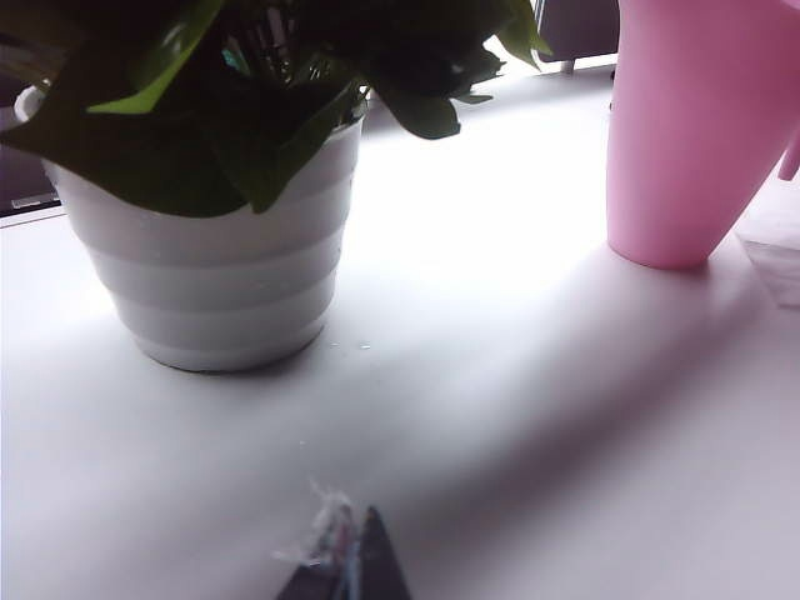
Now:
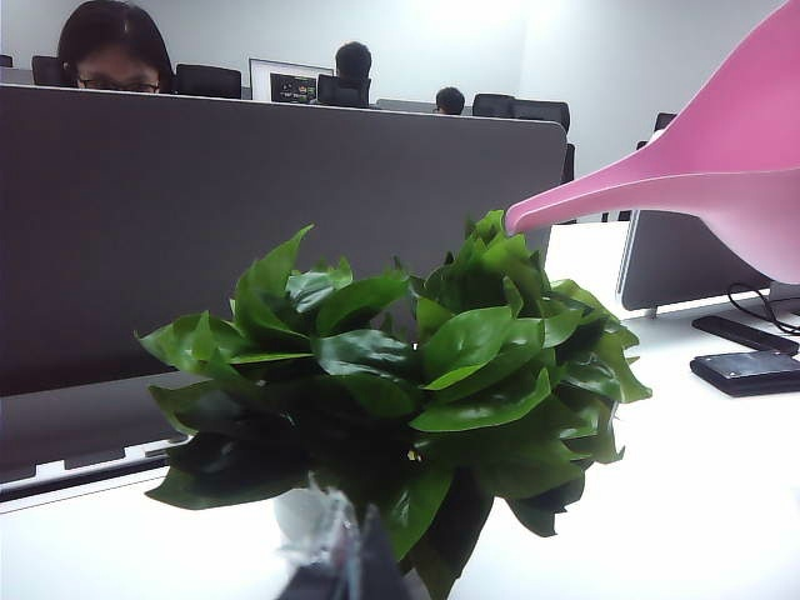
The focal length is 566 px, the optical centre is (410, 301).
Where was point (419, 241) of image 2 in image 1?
out of view
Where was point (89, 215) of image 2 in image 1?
out of view
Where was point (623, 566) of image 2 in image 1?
[541, 279]
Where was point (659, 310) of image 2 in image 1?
[576, 64]
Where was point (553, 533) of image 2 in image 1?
[450, 136]
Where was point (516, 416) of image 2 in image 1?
out of view
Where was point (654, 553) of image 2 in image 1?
[575, 265]
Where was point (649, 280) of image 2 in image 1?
[566, 24]
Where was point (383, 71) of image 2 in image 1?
out of view
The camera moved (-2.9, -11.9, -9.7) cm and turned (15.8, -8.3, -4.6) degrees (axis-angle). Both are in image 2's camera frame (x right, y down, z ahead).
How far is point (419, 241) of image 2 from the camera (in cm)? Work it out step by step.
Same point in image 1: out of view, so can't triangulate
Estimated depth ~ 78.1 cm
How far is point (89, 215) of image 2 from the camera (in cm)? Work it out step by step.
Same point in image 1: out of view, so can't triangulate
Estimated depth ~ 59.2 cm
